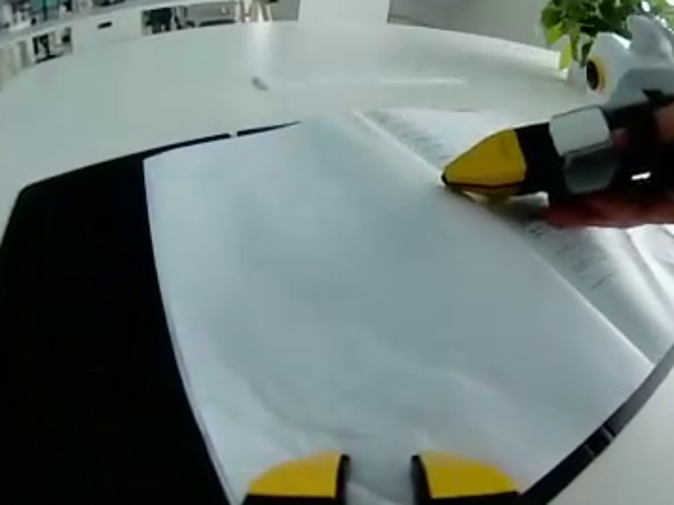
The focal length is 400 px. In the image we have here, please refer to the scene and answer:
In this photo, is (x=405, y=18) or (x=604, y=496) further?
(x=405, y=18)

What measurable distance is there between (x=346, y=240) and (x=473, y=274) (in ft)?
0.221

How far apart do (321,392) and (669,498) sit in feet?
0.515

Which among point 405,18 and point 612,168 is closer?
point 612,168

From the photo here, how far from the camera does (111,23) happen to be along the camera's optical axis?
1.643m

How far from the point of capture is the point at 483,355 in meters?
0.154

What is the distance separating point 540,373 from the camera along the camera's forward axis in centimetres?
14.6

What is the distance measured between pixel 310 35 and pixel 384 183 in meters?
0.637

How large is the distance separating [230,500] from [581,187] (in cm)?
22.6

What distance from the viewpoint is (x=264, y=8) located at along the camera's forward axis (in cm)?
223.9

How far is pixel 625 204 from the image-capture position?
0.188 metres

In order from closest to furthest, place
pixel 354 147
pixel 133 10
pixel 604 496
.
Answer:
1. pixel 604 496
2. pixel 354 147
3. pixel 133 10

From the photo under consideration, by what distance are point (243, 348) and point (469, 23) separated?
3.258 metres

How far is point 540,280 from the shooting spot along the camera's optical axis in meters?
0.188

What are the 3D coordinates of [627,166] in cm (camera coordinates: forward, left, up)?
(17.7, -16.0, 5.1)

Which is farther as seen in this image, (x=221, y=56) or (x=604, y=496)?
(x=221, y=56)

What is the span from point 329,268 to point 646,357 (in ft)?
0.547

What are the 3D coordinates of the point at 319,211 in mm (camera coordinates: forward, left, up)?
(228, 10, 23)

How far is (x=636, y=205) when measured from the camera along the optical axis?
0.603 ft

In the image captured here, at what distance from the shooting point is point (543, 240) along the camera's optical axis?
214 mm

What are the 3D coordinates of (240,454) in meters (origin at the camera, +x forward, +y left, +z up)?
(0.120, 0.034, -0.067)

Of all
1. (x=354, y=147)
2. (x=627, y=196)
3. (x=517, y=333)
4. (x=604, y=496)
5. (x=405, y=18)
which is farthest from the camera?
(x=405, y=18)

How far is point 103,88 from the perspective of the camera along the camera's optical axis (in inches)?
17.38
